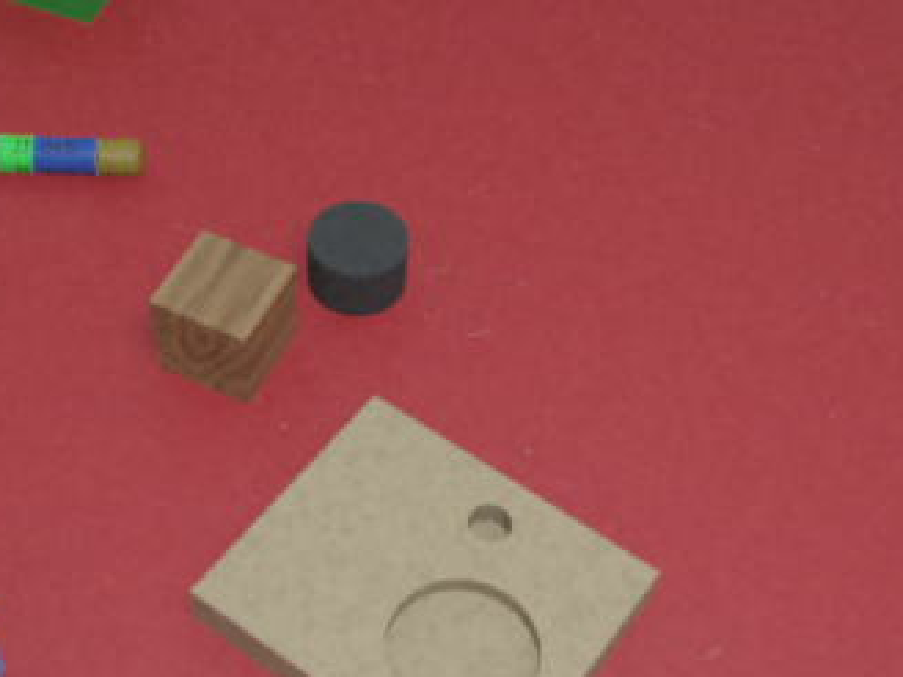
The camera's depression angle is 51 degrees.
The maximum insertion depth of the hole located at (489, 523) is 8 mm.
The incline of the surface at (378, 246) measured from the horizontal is 0 degrees.
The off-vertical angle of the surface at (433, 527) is 90 degrees.
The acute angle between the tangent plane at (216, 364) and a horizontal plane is 90 degrees.
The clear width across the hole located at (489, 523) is 11 mm.
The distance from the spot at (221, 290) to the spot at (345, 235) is 43 mm.
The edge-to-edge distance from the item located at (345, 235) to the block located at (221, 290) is 12 mm.
